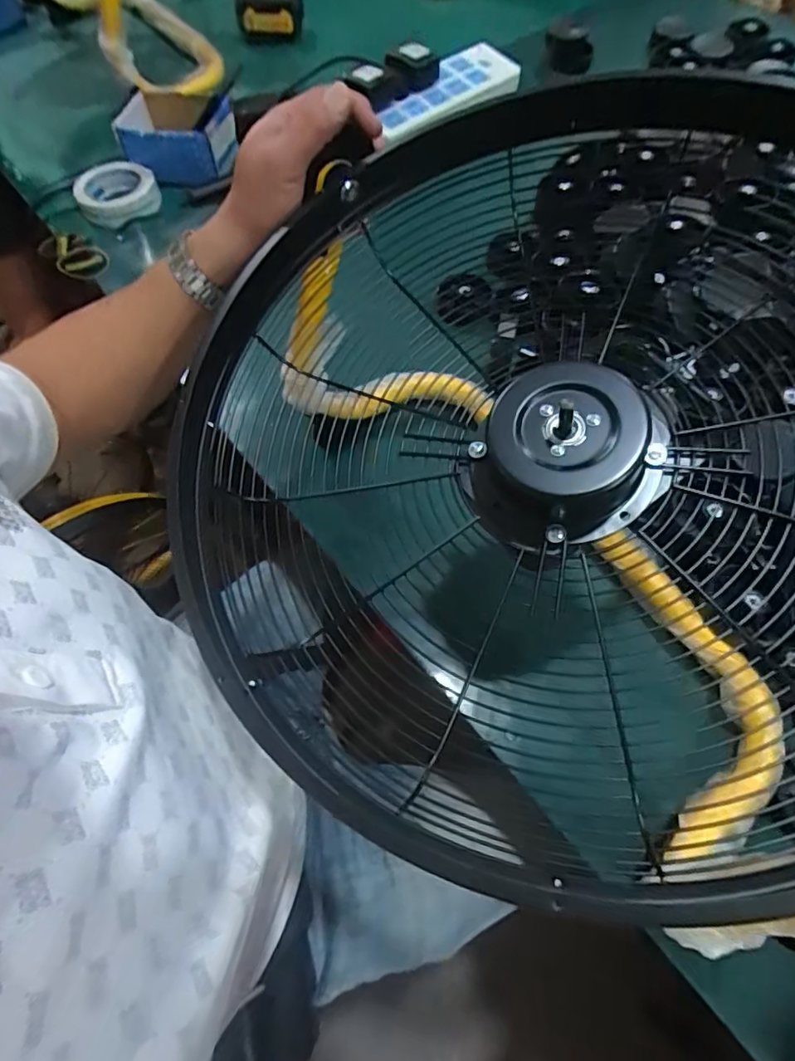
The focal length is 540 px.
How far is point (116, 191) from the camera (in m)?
0.76
